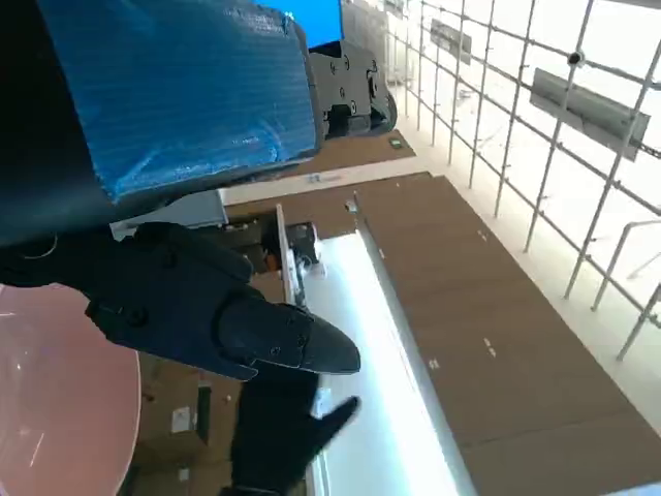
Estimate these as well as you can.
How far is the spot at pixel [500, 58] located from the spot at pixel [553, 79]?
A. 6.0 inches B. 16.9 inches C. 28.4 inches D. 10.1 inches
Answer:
C
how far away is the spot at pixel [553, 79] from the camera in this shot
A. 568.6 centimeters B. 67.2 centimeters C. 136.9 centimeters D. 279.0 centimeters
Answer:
D
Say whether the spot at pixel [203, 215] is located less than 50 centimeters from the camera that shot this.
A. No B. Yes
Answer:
A
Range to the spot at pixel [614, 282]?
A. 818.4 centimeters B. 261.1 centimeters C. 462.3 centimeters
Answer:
B
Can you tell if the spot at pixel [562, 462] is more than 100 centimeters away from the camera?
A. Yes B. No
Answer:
A
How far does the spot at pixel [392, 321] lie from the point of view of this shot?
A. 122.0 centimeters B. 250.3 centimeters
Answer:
B
